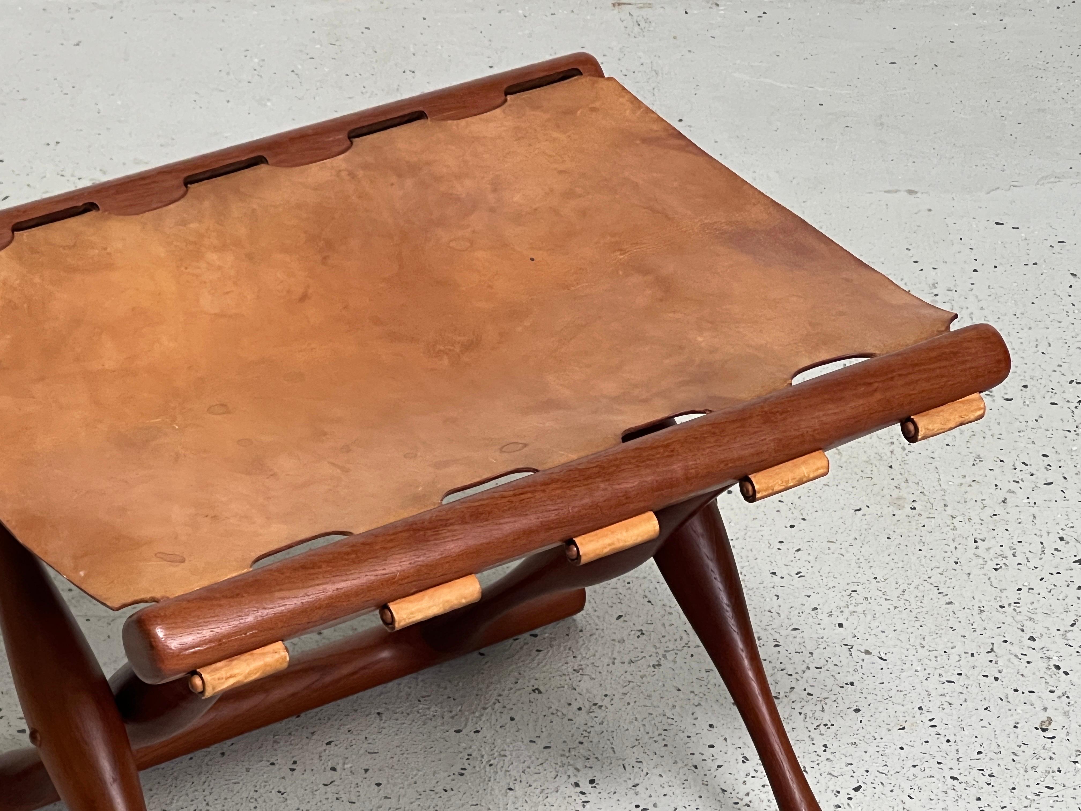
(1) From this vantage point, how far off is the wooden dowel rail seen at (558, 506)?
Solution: 1013 mm
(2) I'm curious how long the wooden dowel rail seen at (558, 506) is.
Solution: 420 mm
